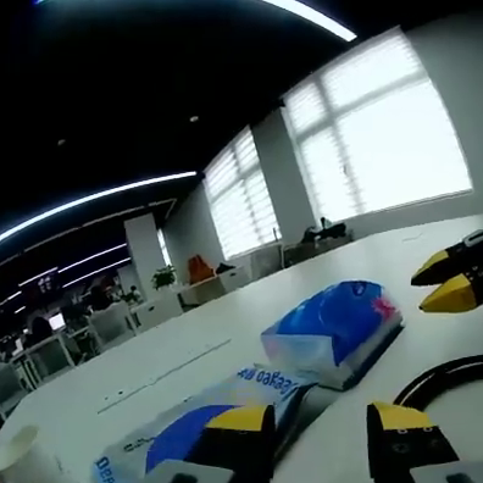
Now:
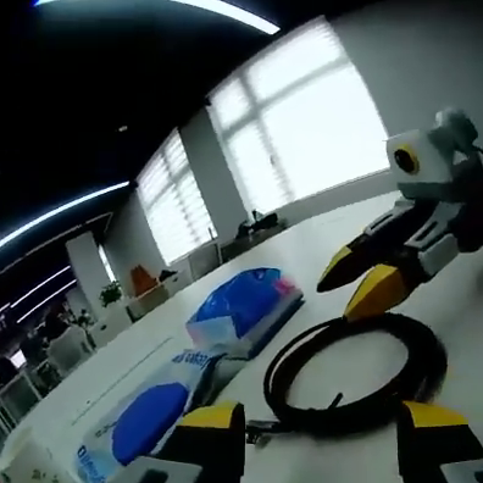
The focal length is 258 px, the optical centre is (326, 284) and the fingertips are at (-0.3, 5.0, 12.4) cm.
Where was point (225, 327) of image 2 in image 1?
[318, 349]
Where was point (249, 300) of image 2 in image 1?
[347, 319]
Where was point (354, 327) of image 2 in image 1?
[475, 371]
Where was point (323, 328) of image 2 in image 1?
[441, 367]
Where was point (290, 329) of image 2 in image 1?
[391, 360]
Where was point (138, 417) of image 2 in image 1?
[184, 440]
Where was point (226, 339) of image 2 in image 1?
[319, 365]
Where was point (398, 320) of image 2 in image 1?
out of view
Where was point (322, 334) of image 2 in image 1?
[439, 376]
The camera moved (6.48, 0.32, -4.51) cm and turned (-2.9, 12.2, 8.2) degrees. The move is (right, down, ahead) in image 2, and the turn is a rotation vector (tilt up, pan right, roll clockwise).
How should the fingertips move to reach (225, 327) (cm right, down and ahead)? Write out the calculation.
Same point in image 1: (318, 349)
Lens distortion: too large to triangulate
Depth ≈ 26.8 cm
Right of the camera ≈ -11.2 cm
Down from the camera ≈ 4.8 cm
Offset = (right, down, depth) - fingertips = (-11.2, 4.8, 26.8) - (-0.3, 5.0, 12.4) = (-10.9, -0.2, 14.4) cm
Is that point where the fingertips would close? no
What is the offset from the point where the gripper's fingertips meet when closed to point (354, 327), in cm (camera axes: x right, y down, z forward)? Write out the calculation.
Same point in image 1: (475, 371)
Lens distortion: too large to triangulate
Depth ≈ 24.3 cm
Right of the camera = (x - centre x) * depth / focal length = (354 - 326) * 24.3 / 258 = 2.6 cm
Down from the camera = (y - centre y) * depth / focal length = (327 - 284) * 24.3 / 258 = 4.1 cm
Offset = (right, down, depth) - fingertips = (2.6, 4.1, 24.3) - (-0.3, 5.0, 12.4) = (2.9, -0.9, 11.9) cm
Is that point where the fingertips would close? no
